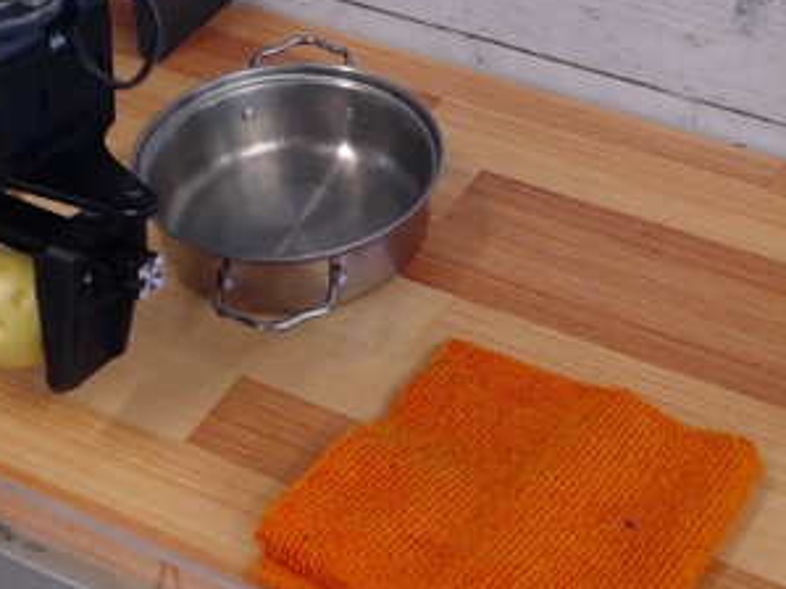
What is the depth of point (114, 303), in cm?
45.2
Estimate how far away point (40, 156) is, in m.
0.426
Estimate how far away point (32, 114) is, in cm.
41.7
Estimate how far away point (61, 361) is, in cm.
44.0
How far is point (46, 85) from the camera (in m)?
0.418
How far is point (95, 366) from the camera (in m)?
0.457
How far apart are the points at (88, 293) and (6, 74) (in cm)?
6.0
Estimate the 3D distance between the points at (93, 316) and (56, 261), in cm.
2.0
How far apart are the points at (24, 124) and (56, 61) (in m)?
0.019
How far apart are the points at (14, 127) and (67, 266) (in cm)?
3.8
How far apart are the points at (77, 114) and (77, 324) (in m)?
0.058
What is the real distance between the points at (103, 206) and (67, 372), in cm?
5.5
